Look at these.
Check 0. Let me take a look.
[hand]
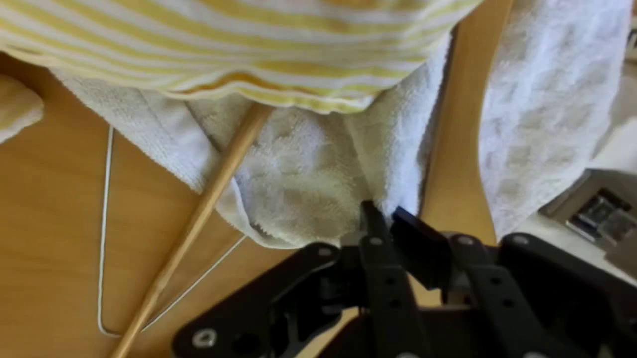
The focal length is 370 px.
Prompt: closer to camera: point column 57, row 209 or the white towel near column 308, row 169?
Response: The white towel near column 308, row 169.

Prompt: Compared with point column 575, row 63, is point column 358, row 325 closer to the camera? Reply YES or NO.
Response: YES.

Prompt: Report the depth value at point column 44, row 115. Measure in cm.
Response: 17.5 cm.

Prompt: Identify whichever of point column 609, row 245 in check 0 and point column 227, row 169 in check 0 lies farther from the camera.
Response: Point column 609, row 245 in check 0.

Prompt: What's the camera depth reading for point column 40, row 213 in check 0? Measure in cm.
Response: 19.8 cm.

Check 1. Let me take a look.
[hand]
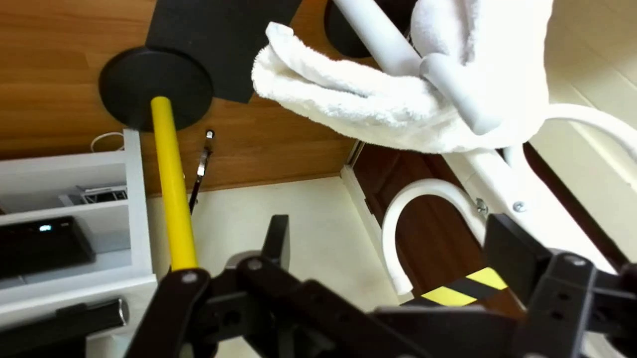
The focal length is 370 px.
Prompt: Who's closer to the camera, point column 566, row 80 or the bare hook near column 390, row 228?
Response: The bare hook near column 390, row 228.

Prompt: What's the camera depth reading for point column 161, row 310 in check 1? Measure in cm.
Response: 9.3 cm.

